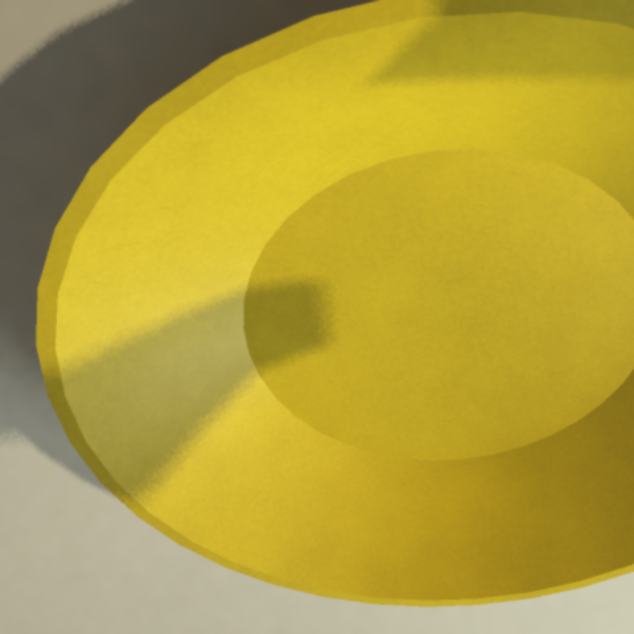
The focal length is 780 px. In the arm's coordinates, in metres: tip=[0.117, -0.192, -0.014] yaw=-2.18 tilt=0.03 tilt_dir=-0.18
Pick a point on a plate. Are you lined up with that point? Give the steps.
Plate: pixel (436, 297)
Going straight down, the gripper lands at: (347, 259)
Error right in the picture ≈ 0.016 m
Error up in the picture ≈ -0.009 m
Picture right, in the arm's axes = (cos(yaw), sin(yaw)) = (cos(-2.18), sin(-2.18)) = (-0.572, -0.820)
Picture up, in the arm's axes = (-sin(yaw), cos(yaw)) = (0.820, -0.572)
Move = error right × picture right + error up × picture up = 0.016 × (-0.572, -0.820) + (-0.009) × (0.820, -0.572) = (-0.017, -0.008) m
Goal = tip + move = (0.117, -0.192) + (-0.017, -0.008) = (0.100, -0.200) m
Distance to move = √((-0.017)² + (-0.008)²) = 0.019 m
Lined up (within 0.02 m)? 0.019 < 0.02, so yes
